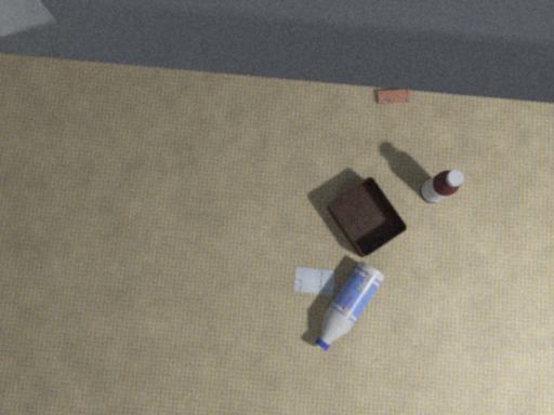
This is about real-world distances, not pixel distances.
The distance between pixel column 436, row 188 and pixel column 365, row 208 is 171 mm.
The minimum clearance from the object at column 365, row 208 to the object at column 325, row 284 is 63 mm.
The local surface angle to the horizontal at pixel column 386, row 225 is 0°.
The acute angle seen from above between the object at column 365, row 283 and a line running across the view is 55°.
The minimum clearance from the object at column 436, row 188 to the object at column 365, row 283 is 198 mm.
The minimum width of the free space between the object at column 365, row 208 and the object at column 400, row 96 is 186 mm.
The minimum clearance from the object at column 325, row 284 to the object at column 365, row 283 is 16 mm.
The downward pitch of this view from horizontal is 82°.
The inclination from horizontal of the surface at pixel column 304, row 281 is 0°.
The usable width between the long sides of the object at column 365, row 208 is 110 mm.
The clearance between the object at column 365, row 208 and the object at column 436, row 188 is 79 mm.
